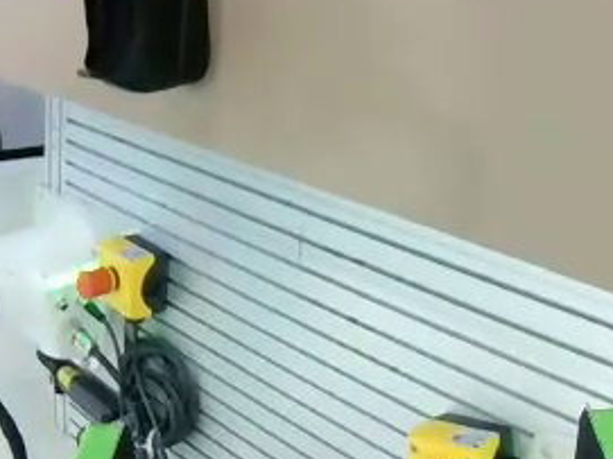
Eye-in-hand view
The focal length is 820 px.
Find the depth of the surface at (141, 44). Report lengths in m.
about 0.605 m
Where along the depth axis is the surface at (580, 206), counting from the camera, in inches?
about 17.9 in
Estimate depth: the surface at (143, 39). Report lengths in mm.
about 605 mm
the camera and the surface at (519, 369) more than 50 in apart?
no
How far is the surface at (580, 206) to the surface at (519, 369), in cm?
about 24.6 cm
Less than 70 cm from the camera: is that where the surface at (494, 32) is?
yes
